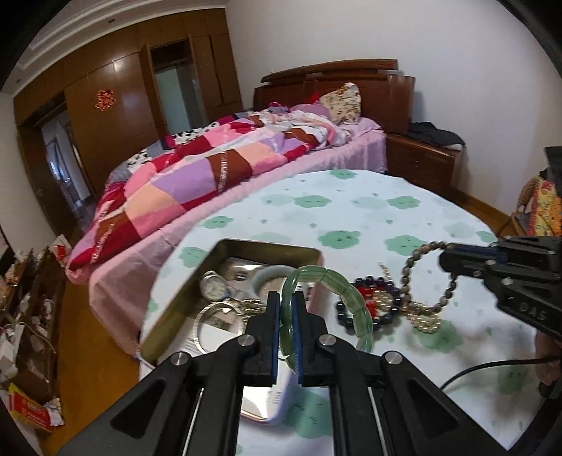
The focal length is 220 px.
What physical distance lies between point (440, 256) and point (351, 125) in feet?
4.92

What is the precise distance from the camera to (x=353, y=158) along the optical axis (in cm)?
116.9

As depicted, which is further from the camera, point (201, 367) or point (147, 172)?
point (147, 172)

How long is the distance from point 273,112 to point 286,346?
2.13m

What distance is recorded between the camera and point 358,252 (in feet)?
1.00

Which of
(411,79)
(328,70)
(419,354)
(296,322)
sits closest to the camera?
(296,322)

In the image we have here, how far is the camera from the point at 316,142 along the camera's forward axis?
1130 millimetres

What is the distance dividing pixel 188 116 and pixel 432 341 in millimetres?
4263

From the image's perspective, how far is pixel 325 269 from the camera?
0.419ft

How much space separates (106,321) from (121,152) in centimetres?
271.0

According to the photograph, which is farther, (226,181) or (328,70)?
(328,70)

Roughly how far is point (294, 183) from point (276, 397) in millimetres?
424

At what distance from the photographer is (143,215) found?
69.7cm

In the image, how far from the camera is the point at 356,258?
11.63 inches

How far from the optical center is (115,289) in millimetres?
623

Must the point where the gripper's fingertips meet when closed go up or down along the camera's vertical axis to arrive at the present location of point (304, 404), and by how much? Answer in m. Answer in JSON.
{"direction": "down", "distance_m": 0.117}

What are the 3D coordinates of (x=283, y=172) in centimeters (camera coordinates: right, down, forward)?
(0.1, -32.4, 97.8)

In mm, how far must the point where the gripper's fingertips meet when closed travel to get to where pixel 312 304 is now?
94

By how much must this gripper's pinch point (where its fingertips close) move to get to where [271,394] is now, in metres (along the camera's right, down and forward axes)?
(-0.011, 0.109, 0.036)

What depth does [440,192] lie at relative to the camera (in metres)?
1.14

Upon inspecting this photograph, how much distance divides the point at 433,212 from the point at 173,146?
6.402 ft

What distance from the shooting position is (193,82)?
7.650 feet

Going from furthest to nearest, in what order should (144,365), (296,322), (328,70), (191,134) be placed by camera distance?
(191,134) → (328,70) → (144,365) → (296,322)

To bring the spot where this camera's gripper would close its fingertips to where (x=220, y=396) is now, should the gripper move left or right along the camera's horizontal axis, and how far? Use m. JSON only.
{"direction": "left", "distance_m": 0.018}

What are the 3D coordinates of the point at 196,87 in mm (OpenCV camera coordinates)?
(-1267, -2267, 2372)

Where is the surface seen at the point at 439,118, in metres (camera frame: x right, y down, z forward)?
(1.189, -0.937, 1.114)

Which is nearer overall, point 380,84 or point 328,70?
point 380,84
